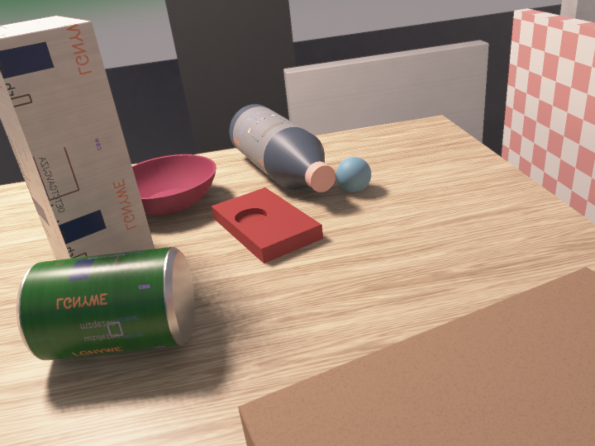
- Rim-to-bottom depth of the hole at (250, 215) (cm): 0.7
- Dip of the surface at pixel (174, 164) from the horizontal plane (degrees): 63
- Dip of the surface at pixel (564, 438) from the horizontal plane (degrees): 0
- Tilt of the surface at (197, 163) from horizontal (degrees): 66
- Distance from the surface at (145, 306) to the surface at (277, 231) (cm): 17.7
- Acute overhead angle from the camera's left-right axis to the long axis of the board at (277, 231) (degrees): 58
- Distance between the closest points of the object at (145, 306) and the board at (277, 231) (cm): 7.9
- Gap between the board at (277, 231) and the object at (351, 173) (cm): 6.7
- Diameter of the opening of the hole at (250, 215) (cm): 3.4
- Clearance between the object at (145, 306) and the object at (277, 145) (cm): 18.0
